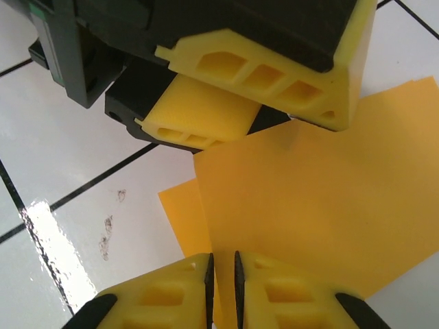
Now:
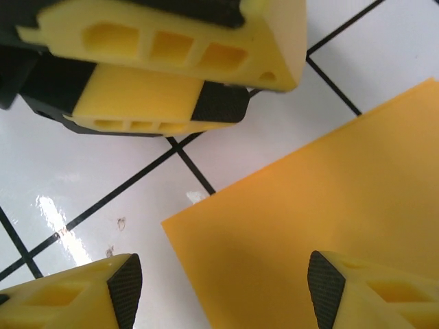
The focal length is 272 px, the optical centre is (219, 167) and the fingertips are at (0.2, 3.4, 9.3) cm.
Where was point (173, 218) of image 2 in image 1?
[170, 190]
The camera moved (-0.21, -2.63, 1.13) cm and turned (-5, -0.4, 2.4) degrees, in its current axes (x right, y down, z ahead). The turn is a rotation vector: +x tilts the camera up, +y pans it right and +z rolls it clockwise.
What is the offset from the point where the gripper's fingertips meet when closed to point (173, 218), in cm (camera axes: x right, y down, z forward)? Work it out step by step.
Same point in image 1: (170, 190)
Lens distortion: small
Corrected for the turn = (170, 190) rotated by (5, 0.4, -2.4) degrees = (173, 168)
Disparity in y = 168 - 218 = -50 px
Pixels from centre = 168 - 167 = 1 px
Depth = (focal length · move down - pixels from centre · move ahead) / disparity = (272 · (-2.63) - 1 · 1.13) / (-50) = (-715.36 - 1.13) / (-50) = -716.49 / (-50) = 14.3 cm
Right of the camera = (x - centre x) · depth / focal length = (173 - 219) · 14.3 / 272 = -2.4 cm
Down from the camera = (y - centre y) · depth / focal length = (218 - 167) · 14.3 / 272 = 2.7 cm
From the fingertips = (right, down, depth) - fingertips = (-2.4, 2.7, 14.3) - (0.2, 3.4, 9.3) = (-2.6, -0.7, 5.0) cm
Between the fingers? no
